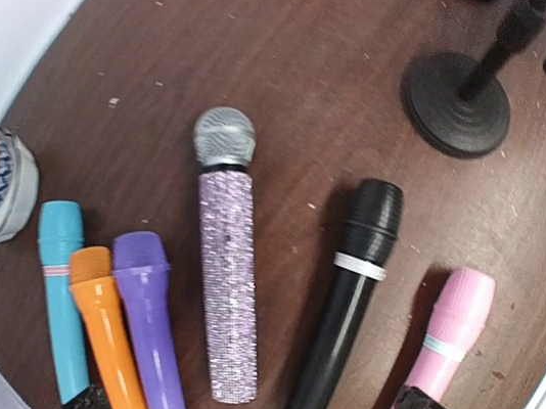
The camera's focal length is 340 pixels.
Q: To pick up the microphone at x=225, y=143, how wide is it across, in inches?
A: Roughly 1.5 in
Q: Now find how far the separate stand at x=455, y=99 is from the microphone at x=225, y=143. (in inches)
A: Roughly 8.3 in
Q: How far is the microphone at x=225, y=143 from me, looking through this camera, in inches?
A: Roughly 10.2 in
